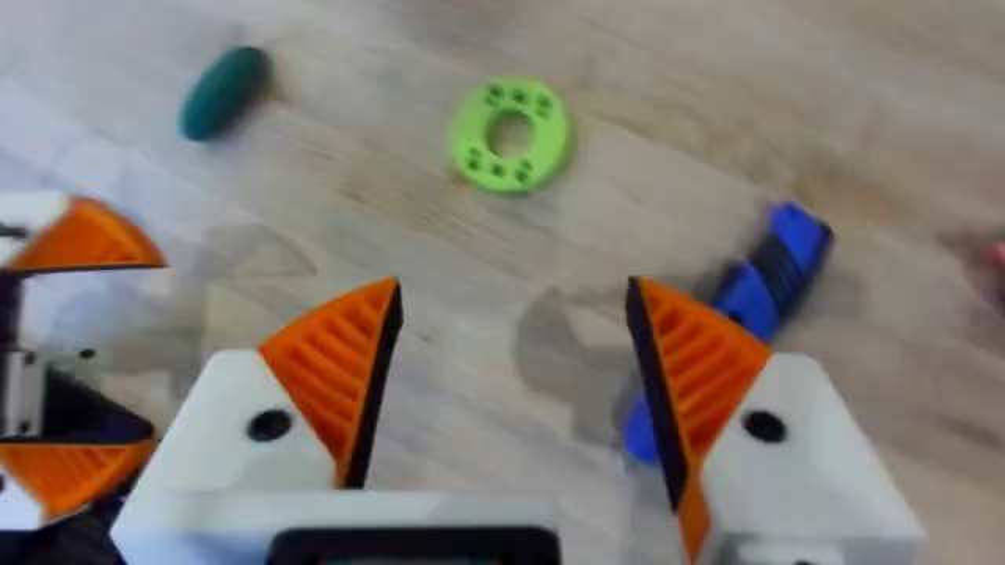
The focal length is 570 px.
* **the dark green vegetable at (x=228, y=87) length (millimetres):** 92
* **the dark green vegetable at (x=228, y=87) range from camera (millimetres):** 455
